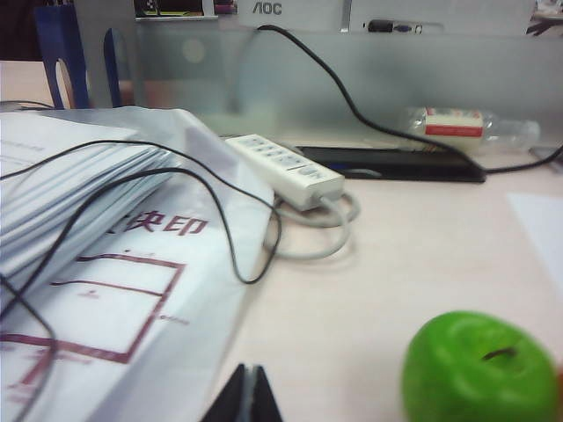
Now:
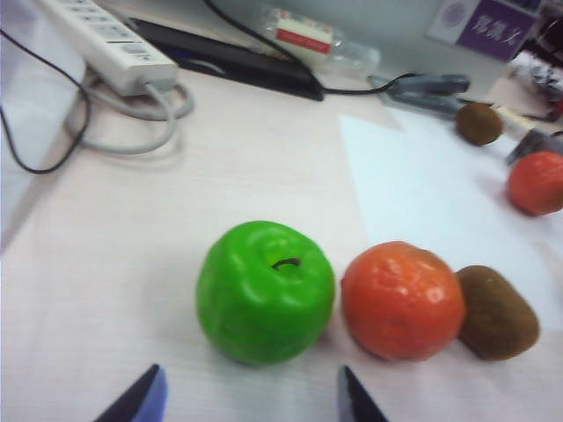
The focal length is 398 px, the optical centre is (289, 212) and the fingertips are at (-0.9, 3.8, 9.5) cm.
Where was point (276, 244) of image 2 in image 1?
[483, 335]
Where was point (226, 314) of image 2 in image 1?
[443, 411]
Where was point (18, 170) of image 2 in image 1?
[236, 283]
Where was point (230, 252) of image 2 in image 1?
[436, 346]
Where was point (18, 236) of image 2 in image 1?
[238, 340]
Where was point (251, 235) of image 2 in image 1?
[452, 326]
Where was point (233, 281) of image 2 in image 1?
[445, 376]
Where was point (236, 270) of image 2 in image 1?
[446, 364]
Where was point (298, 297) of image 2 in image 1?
[522, 392]
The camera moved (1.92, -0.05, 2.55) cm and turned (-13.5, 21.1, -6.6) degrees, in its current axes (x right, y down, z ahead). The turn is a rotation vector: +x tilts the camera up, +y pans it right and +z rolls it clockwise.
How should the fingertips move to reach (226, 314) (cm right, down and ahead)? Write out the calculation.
Match in image 1: (443, 411)
Lens distortion: small
Corrected for the turn = (443, 411) rotated by (13.5, -21.1, 6.6) degrees = (268, 302)
Disparity in x = 268 - 226 = 42 px
Pixels from centre = 268 - 289 = -21 px
Depth = (focal length × move right - pixels from centre × move ahead) / disparity = (398 × 1.92 - (-21) × 2.55) / 42 = (764.16 - (-53.55)) / 42 = 817.71 / 42 = 19.5 cm
Right of the camera = (x - centre x) × depth / focal length = (226 - 289) × 19.5 / 398 = -3.1 cm
Down from the camera = (y - centre y) × depth / focal length = (314 - 212) × 19.5 / 398 = 5.0 cm
From the fingertips = (right, down, depth) - fingertips = (-3.1, 5.0, 19.5) - (-0.9, 3.8, 9.5) = (-2.2, 1.2, 10.0) cm
Between the fingers? no
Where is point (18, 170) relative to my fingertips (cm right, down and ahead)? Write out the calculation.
Match in image 1: (236, 283)
Lens distortion: small
Corrected for the turn = (236, 283) rotated by (13.5, -21.1, 6.6) degrees = (69, 174)
Disparity in x = 69 - 18 = 51 px
Pixels from centre = 69 - 289 = -220 px
Depth = (focal length × move right - pixels from centre × move ahead) / disparity = (398 × 1.92 - (-220) × 2.55) / 51 = (764.16 - (-561)) / 51 = 1325.16 / 51 = 26.0 cm
Right of the camera ≈ -17.5 cm
Down from the camera ≈ -2.7 cm
From the fingertips = (right, down, depth) - fingertips = (-17.5, -2.7, 26.0) - (-0.9, 3.8, 9.5) = (-16.6, -6.5, 16.5) cm
Between the fingers? no
